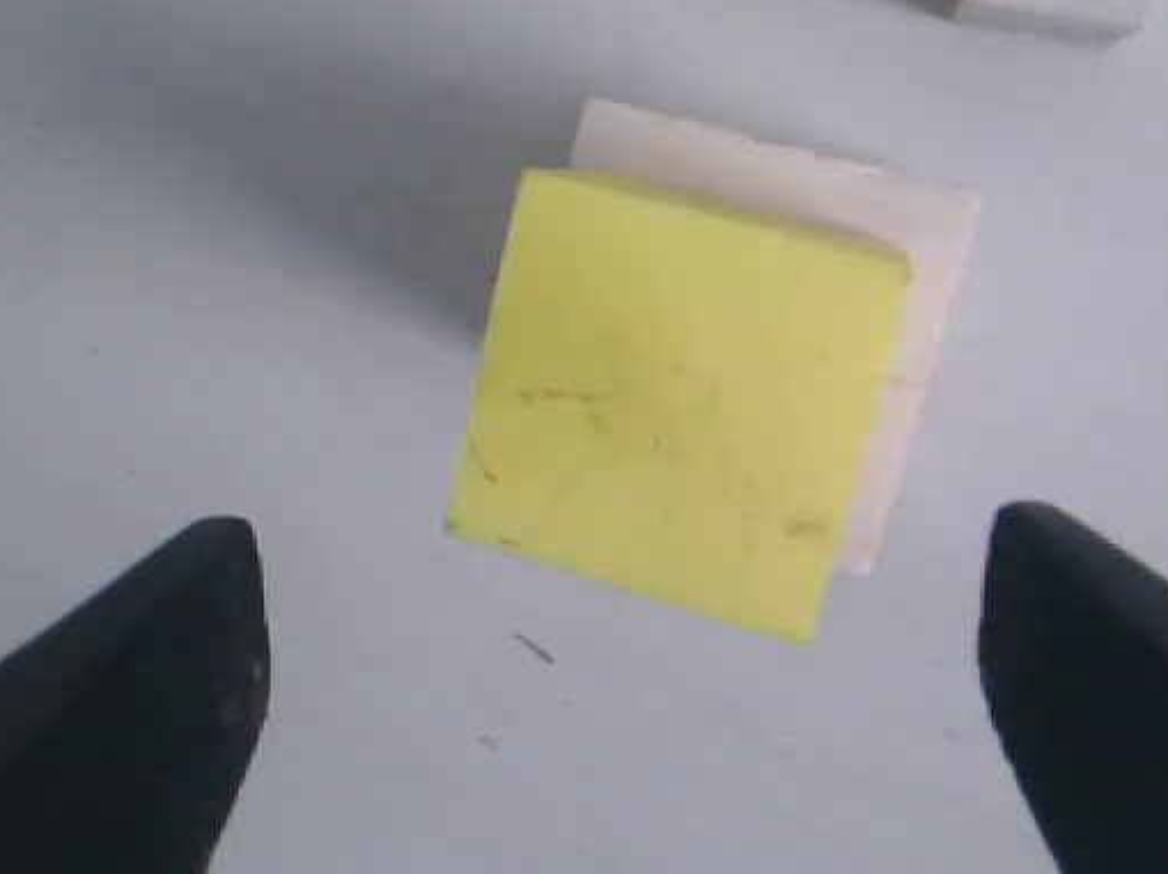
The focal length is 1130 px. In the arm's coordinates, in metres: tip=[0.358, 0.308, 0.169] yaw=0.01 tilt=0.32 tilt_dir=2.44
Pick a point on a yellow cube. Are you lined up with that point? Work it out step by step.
Yellow cube: pixel (687, 363)
Spot straight below the gripper: (698, 455)
Offset right in the image ≈ -0.002 m
Offset up in the image ≈ 0.014 m
Image right, in the arm's axes = (cos(yaw), sin(yaw)) = (cos(0.01), sin(0.01)) = (1.000, 0.010)
Image up, in the arm's axes = (-sin(yaw), cos(yaw)) = (-0.010, 1.000)
Move = offset right × image right + offset up × image up = -0.002 × (1.000, 0.010) + 0.014 × (-0.010, 1.000) = (-0.002, 0.014) m
Goal = tip + move = (0.358, 0.308) + (-0.002, 0.014) = (0.356, 0.322) m
Distance to move = √((-0.002)² + 0.014²) = 0.014 m
Lined up (within 0.02 m)? 0.014 < 0.02, so yes
